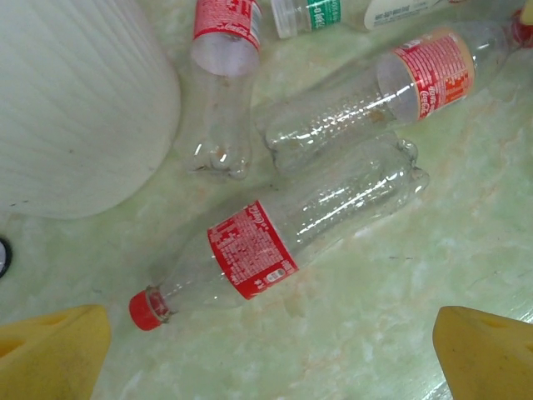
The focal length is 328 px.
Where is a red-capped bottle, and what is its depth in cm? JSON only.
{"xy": [254, 250], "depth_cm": 22.4}
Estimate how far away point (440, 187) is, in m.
0.272
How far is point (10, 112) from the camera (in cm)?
17.7
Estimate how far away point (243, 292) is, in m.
0.235
